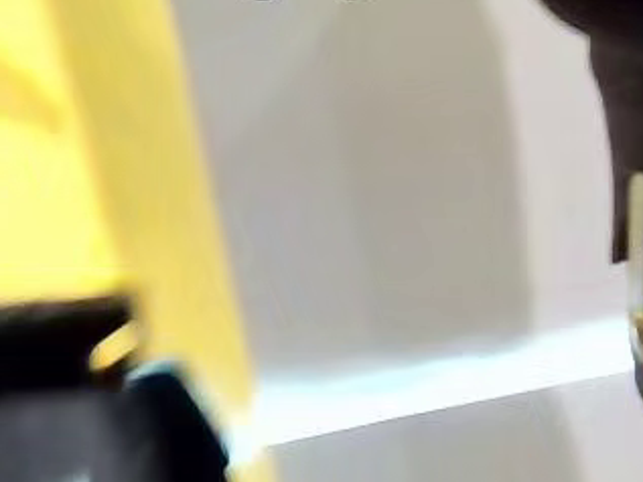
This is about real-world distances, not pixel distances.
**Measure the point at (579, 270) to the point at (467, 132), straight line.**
7.9 inches

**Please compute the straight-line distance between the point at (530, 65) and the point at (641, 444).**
17.3 inches

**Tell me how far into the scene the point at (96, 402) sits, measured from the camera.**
6.8 inches

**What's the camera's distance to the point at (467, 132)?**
29.1 inches

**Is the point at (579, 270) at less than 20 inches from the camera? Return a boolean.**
false

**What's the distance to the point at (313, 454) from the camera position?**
29.2 inches

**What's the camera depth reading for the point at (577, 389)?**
29.3 inches

